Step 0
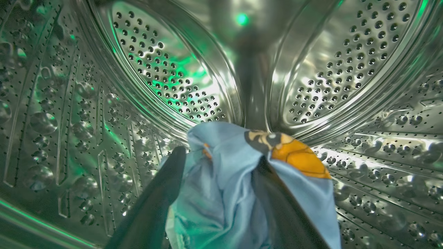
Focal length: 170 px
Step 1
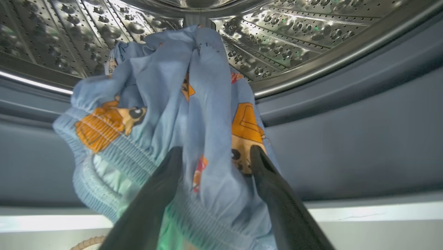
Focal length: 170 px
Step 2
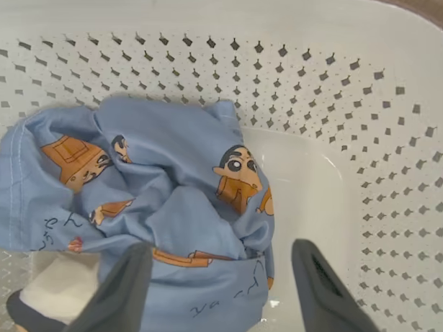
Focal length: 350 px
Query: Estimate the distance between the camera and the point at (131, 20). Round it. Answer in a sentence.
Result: It's roughly 17 cm from the lens.
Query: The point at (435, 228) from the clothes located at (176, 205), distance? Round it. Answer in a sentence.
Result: My estimate is 12 cm.
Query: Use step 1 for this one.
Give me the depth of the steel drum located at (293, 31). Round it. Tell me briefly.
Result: About 34 cm.
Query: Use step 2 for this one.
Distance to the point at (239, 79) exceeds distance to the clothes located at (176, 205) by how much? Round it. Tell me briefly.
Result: Roughly 3 cm.
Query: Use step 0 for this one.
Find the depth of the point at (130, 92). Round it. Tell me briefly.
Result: Somewhere near 28 cm.
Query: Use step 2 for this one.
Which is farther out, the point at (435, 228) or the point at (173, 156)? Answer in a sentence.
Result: I think the point at (173, 156).
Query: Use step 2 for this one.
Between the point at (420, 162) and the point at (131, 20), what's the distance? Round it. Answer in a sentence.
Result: It comes to 15 cm.
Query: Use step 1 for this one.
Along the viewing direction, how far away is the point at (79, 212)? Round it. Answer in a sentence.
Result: The camera is 16 cm from the point at (79, 212).
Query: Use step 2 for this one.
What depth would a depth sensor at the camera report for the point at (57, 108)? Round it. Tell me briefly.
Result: Somewhere near 23 cm.
